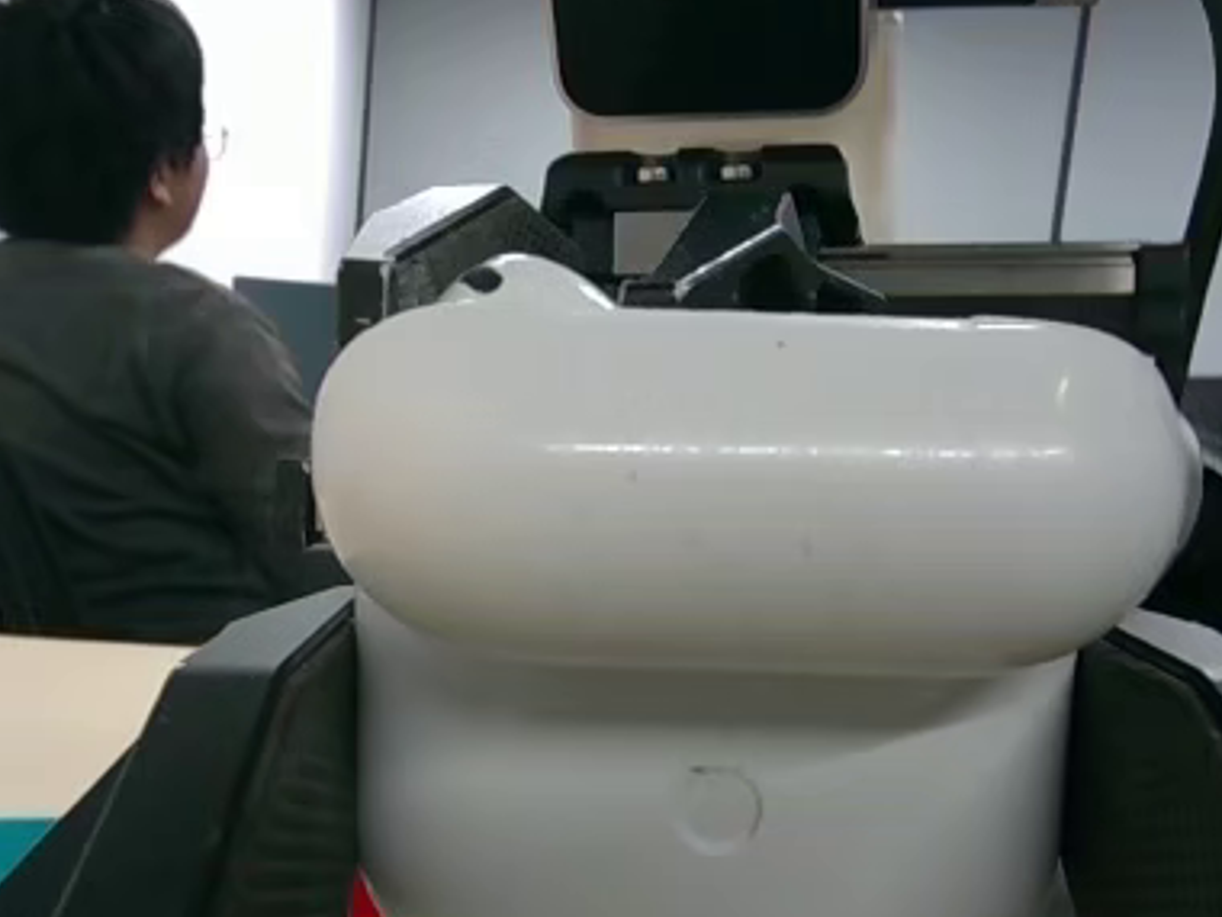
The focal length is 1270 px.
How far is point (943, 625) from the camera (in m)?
0.076
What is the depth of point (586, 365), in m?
0.078
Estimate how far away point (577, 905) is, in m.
0.087
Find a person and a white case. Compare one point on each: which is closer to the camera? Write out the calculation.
Person: at (101, 355), depth ≈ 95.0 cm
White case: at (741, 709), depth ≈ 8.5 cm
Depths: 8.5 < 95.0
Closer to the camera: white case
